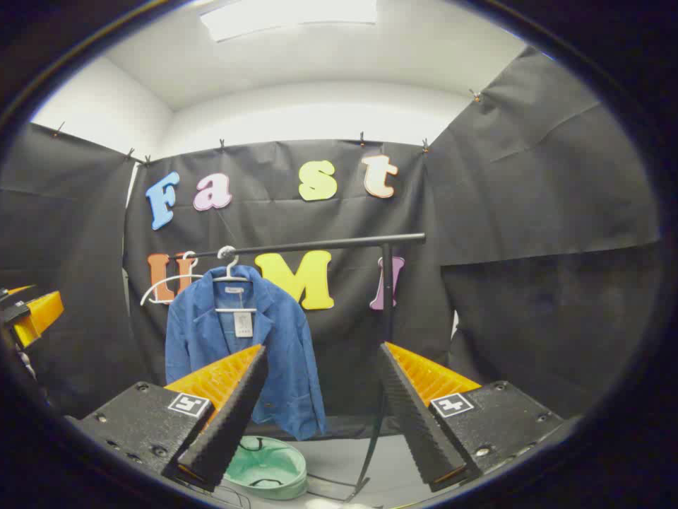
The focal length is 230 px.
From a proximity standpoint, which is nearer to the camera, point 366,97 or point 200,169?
point 200,169

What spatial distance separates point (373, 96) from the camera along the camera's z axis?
141.5 centimetres

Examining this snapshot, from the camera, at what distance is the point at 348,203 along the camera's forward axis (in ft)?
3.61

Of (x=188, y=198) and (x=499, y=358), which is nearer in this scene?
(x=499, y=358)

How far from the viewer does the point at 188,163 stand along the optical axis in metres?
1.03

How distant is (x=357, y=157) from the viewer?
3.805 feet

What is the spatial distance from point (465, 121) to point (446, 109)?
3.697 ft

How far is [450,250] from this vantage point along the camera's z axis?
3.023 ft

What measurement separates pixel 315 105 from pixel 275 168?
2.893 feet

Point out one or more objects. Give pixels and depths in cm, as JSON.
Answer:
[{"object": "rail", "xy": [306, 246], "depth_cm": 44.4}]

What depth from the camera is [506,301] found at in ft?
2.04

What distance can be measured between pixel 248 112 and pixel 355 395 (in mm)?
2434

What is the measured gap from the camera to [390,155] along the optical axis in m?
1.16

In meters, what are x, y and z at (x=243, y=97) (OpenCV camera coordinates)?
(-0.840, -1.662, 1.449)

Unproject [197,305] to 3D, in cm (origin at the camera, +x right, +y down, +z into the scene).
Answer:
(-38.5, 15.6, 51.3)

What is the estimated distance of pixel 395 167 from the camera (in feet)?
3.75

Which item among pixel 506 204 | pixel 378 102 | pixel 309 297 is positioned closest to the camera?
pixel 506 204

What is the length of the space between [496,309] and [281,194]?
3.749 ft
